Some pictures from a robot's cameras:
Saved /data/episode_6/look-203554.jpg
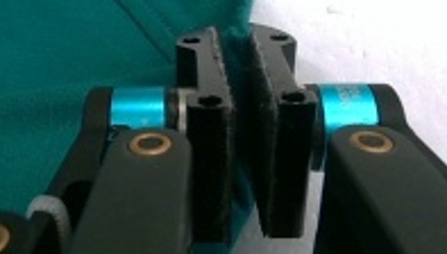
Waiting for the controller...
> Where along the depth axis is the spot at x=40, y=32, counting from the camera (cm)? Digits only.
11.2
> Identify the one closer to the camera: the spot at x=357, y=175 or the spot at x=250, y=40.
spot at x=357, y=175
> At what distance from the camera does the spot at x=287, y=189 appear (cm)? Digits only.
8.7
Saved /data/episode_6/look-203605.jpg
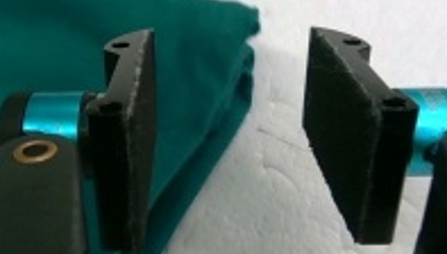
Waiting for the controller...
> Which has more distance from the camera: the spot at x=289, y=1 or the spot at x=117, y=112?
spot at x=289, y=1
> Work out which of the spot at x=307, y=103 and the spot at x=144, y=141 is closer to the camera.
spot at x=144, y=141
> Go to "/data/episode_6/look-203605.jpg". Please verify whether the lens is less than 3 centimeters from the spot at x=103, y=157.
No
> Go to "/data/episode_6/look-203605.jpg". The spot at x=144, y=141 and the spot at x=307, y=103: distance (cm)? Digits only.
4.6
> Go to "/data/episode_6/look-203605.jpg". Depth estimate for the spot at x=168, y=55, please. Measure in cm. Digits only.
15.1
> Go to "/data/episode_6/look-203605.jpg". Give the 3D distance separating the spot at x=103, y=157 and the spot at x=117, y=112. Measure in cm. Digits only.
0.8
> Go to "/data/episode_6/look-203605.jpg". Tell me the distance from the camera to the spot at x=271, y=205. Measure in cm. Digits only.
13.8
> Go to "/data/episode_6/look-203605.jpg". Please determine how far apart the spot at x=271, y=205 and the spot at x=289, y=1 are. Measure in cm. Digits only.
7.1
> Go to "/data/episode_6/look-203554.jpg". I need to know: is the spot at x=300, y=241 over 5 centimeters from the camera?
Yes
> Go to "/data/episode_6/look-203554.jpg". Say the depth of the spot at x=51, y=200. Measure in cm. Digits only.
7.0
